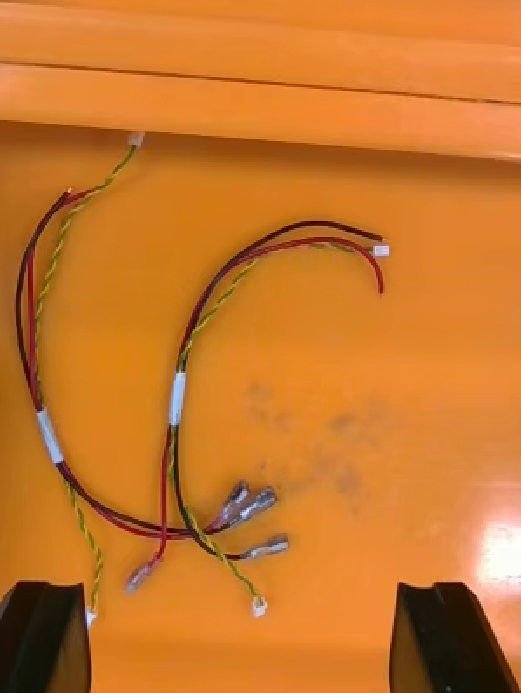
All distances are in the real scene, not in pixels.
Query: I'm wondering how far point x=89, y=67 is from point x=520, y=674. Round it. Spell it out.
Result: thirty-two centimetres
Query: Am I right that point x=150, y=152 is closer to the camera than point x=365, y=531, or not? Return a boolean.
Result: true
Query: Pick the nearer of point x=520, y=674 and point x=173, y=39.
Result: point x=173, y=39
Query: hey which is further back, point x=269, y=542 or point x=89, y=67
Result: point x=269, y=542
Query: How far does the camera sit from point x=265, y=322? Round it. Spell it out.
Result: twenty-seven centimetres
Query: Measure how far point x=265, y=322 and point x=173, y=39 are from each other. Round it. Spell it out.
Result: twelve centimetres
Query: Compute the norm of the vector from point x=269, y=542 to point x=150, y=152. Round it. Spell it out.
Result: seventeen centimetres
